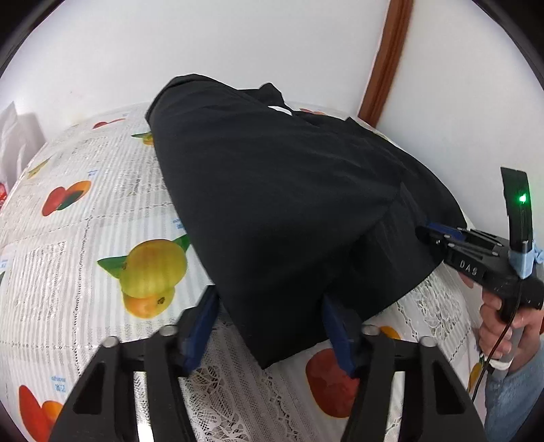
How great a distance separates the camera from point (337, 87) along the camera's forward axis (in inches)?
19.64

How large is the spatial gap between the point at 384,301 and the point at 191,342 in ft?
0.46

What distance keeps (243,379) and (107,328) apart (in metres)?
0.09

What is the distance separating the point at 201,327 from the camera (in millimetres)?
75

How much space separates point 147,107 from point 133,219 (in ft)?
1.19

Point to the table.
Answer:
[85, 211]

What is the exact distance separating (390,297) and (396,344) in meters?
0.09

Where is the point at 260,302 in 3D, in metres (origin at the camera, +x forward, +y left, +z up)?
(0.095, 0.004, -0.032)

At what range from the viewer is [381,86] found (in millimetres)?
479

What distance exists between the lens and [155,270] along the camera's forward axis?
0.13 metres

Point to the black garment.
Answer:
[279, 204]

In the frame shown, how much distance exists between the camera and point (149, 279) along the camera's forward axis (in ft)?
0.41

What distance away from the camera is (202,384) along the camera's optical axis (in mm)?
90

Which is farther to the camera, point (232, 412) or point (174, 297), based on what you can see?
point (174, 297)

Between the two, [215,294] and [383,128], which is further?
[383,128]

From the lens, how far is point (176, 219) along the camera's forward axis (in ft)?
0.54

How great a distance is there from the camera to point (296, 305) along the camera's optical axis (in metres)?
0.10

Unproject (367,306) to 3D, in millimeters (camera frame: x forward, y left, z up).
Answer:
(132, -71, -52)

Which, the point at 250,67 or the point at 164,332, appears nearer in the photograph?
the point at 164,332
